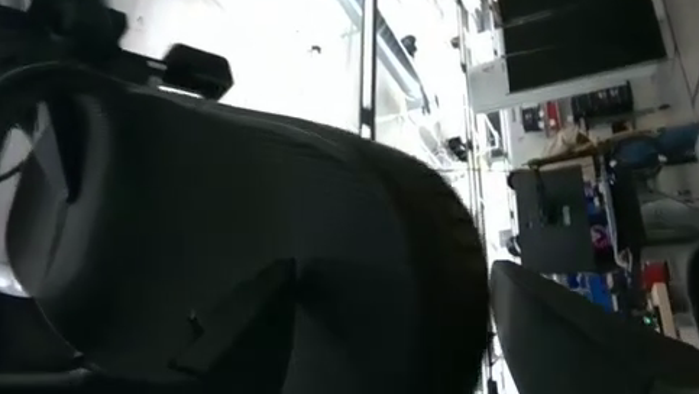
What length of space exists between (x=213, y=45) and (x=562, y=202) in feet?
8.018

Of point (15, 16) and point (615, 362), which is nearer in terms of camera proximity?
point (615, 362)

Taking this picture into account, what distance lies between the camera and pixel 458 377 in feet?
0.288

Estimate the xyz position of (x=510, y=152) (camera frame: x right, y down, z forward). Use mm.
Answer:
(1615, -445, 4702)

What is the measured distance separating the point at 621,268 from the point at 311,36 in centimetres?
290.2

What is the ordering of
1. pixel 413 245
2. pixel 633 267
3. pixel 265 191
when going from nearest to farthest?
pixel 413 245
pixel 265 191
pixel 633 267

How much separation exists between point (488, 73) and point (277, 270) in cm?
507.4

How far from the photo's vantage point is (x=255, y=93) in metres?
3.402

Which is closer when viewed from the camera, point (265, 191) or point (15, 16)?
point (265, 191)

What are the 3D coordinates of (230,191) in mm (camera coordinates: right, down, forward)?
(-31, -1, 124)

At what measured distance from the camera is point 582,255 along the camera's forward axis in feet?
9.098

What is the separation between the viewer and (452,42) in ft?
15.884

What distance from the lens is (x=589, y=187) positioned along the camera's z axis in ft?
9.240

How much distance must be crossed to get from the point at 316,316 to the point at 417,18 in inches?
199.68

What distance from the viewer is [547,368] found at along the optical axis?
80 millimetres

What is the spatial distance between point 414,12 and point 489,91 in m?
1.117

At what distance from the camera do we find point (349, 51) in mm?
4294

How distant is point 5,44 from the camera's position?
0.699 feet

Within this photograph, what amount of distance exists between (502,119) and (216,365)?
196.45 inches

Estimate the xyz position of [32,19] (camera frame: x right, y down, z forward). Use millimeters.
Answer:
(-153, -86, 225)

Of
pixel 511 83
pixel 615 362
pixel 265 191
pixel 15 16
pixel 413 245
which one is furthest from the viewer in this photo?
pixel 511 83

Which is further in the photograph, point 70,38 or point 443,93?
point 443,93

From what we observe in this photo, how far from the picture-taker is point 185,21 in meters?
2.908
